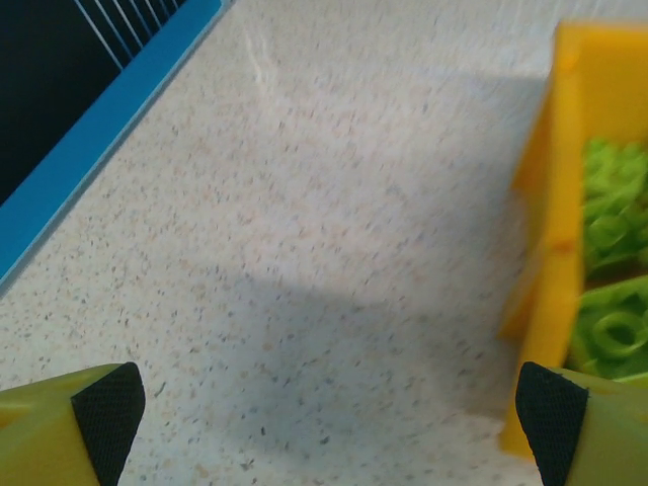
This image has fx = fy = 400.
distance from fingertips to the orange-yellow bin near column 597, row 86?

19.2 centimetres

